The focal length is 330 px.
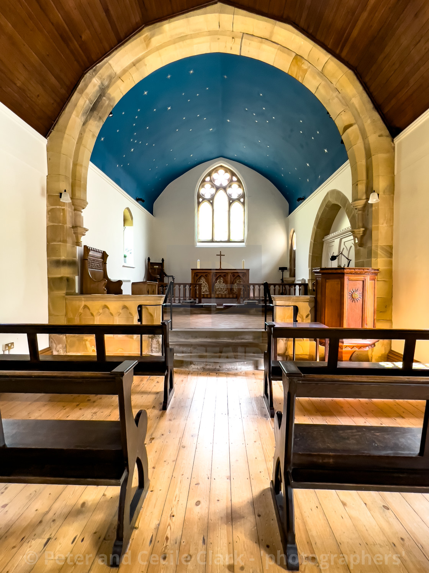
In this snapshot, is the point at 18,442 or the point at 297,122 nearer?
the point at 18,442

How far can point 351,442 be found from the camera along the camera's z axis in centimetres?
151

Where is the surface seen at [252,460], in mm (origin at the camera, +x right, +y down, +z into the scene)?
(243, 1095, 2105)

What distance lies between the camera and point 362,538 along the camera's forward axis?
4.82 ft

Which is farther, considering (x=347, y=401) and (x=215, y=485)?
(x=347, y=401)

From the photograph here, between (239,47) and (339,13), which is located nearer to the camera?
(339,13)

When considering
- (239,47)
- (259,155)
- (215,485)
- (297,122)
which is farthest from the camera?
(259,155)

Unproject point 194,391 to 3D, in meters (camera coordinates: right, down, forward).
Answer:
(-0.20, 1.06, 3.37)

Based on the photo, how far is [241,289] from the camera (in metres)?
9.11

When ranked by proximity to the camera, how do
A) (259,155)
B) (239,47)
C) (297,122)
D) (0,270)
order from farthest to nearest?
(259,155)
(297,122)
(239,47)
(0,270)

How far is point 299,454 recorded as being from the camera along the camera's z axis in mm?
1401

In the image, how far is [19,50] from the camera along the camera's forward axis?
11.8 ft

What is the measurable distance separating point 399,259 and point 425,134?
149 cm

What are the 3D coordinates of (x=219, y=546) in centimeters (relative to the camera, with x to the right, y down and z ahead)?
(2, 110, 142)

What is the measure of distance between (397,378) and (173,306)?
7.01 metres

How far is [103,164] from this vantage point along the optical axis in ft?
21.6

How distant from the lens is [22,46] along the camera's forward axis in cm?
359

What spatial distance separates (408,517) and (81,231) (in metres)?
4.97

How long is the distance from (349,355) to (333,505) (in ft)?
8.22

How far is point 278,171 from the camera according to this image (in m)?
9.87

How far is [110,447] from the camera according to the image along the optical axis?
1.47 metres

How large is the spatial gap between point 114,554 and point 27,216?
13.7ft

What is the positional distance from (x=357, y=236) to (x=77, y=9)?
4.49 metres
